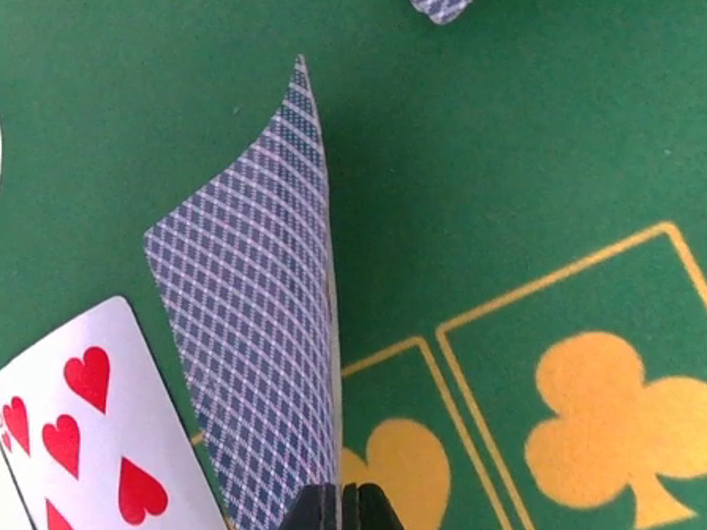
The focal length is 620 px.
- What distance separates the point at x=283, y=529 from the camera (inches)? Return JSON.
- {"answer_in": 3.0}
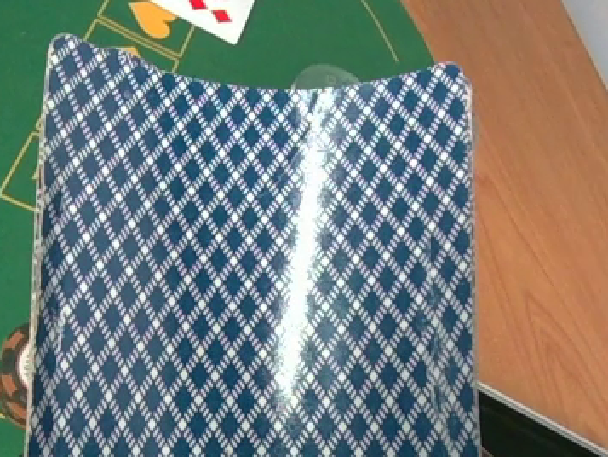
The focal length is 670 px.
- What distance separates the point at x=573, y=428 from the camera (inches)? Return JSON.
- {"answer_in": 17.0}
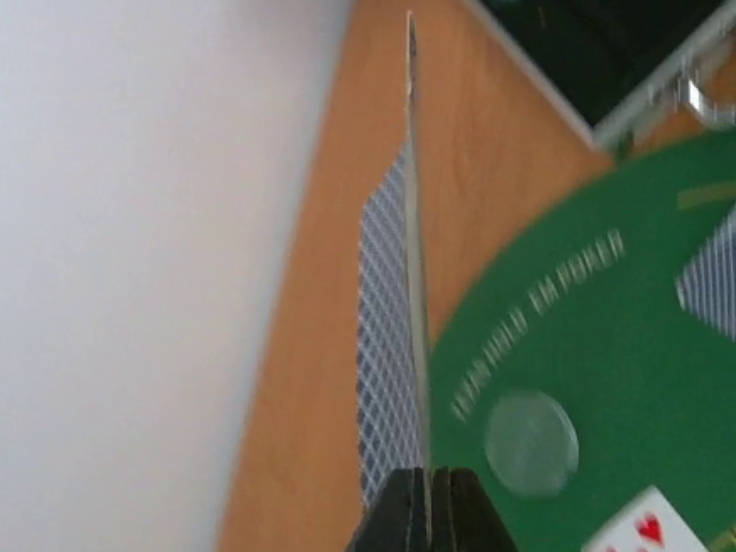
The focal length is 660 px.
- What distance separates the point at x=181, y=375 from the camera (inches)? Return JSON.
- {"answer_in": 23.9}
